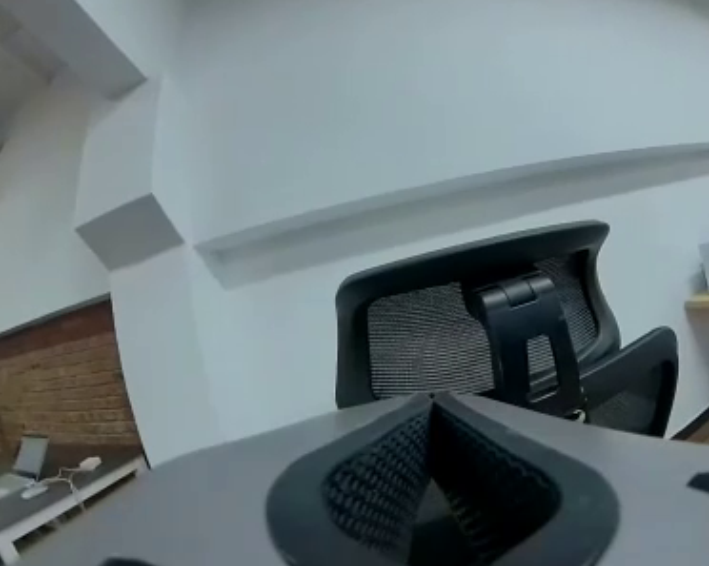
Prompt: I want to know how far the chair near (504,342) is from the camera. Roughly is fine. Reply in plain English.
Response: Roughly 18 centimeters.

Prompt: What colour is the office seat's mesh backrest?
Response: The mesh backrest is black.

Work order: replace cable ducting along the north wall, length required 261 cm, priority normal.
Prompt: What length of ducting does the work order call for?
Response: 261 cm

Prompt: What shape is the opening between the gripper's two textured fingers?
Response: A narrow, pointed triangle

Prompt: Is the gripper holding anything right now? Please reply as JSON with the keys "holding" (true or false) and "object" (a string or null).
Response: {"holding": false, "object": null}

